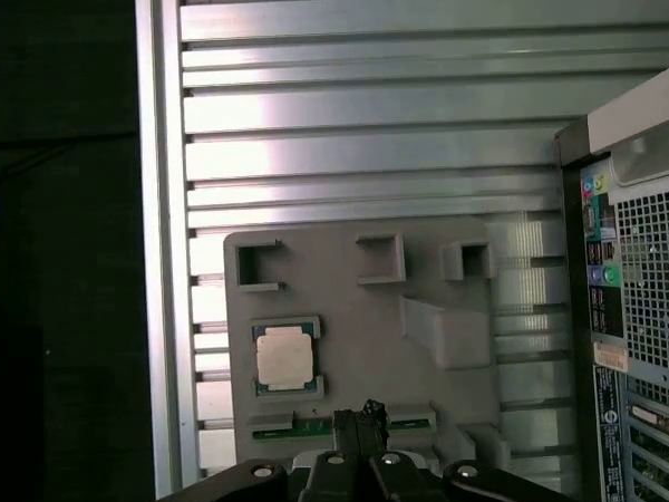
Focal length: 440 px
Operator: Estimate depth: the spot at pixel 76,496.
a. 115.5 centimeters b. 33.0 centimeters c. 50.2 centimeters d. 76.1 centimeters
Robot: a. 115.5 centimeters
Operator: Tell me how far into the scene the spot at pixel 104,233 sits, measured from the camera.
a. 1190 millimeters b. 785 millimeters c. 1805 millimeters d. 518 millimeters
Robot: a. 1190 millimeters
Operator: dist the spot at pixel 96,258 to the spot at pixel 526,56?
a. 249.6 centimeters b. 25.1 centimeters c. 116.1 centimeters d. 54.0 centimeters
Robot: c. 116.1 centimeters
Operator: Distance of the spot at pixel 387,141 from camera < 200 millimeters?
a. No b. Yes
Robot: a. No
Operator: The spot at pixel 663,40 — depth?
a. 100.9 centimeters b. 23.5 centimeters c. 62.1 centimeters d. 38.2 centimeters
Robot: d. 38.2 centimeters
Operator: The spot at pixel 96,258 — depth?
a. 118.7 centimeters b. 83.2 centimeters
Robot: a. 118.7 centimeters
